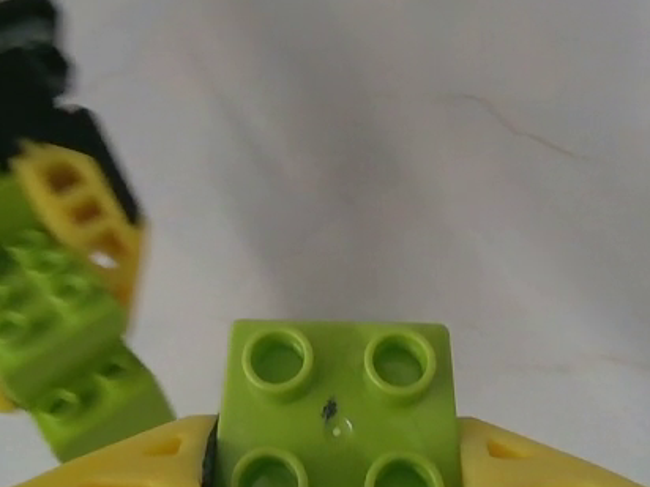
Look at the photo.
- What depth does the camera see pixel column 417, row 339 at (cm)?
- Approximately 8.2 centimeters
- Say the depth of the square four-stud lime-green brick at column 336, row 443. Use cm.
- Approximately 7.9 centimeters
- What distance separates pixel column 204, row 130 from the camera (cm)?
- Approximately 39.7 centimeters
- Report the depth value at pixel column 493, row 229. Use cm.
- Approximately 30.2 centimeters
- Tell me the distance from the viewpoint to pixel column 292, row 252. Use cm.
- Approximately 33.3 centimeters
- If you measured from the camera, would pixel column 109, row 71 or pixel column 27, row 290 be closer?
- Pixel column 27, row 290
- Tell me how far into the scene pixel column 420, row 229 sits, measured from the camera. Use cm.
- Approximately 31.5 centimeters
- How far is it from pixel column 417, row 339 over to pixel column 292, row 252 (cm)?
- Approximately 25.2 centimeters
